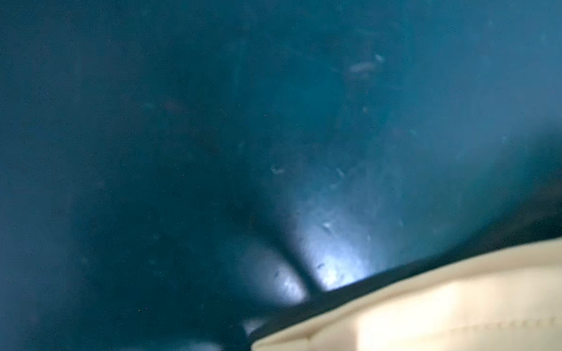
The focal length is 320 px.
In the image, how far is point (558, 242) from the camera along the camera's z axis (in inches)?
3.79

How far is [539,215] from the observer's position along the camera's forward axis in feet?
0.32

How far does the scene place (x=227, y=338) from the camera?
80 millimetres

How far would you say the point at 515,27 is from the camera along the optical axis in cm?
8.1

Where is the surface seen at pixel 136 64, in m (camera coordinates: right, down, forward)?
(-0.027, -0.020, 0.065)

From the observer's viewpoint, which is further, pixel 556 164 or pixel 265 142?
pixel 556 164

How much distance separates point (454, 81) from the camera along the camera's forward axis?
0.08 metres

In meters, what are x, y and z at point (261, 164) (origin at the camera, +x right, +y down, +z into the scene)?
(-0.004, -0.002, 0.075)

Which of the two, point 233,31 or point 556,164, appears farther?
point 556,164

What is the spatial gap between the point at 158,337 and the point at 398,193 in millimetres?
69

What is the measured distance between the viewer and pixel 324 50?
0.07 metres

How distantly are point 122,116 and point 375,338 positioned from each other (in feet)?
0.26

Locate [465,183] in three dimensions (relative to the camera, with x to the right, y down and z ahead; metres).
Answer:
(0.053, 0.002, 0.088)

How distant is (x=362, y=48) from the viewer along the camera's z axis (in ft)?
0.24

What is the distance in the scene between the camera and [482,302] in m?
0.10

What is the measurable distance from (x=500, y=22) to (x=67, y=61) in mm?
98

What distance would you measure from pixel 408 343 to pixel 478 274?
29 millimetres

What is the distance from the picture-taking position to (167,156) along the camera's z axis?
0.229 ft

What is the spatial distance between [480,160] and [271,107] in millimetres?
63

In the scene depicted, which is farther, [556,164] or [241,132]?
[556,164]

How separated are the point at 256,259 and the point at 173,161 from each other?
0.090ft
